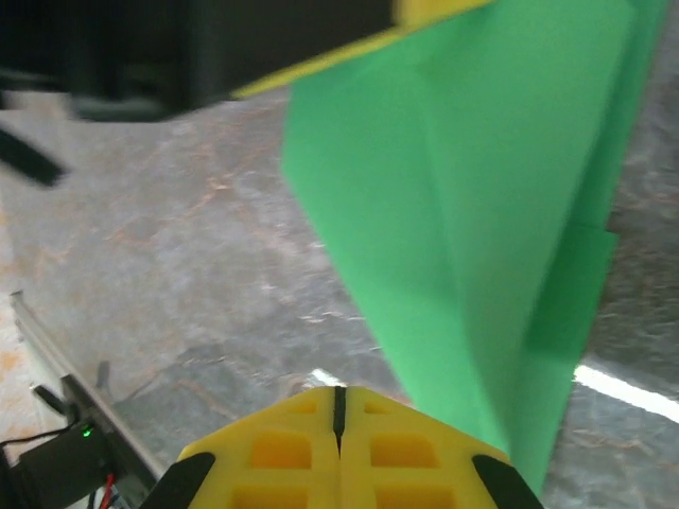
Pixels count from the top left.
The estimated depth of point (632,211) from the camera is 0.087 m.
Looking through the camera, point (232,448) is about 0.065 m away.
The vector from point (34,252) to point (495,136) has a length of 0.502 m.
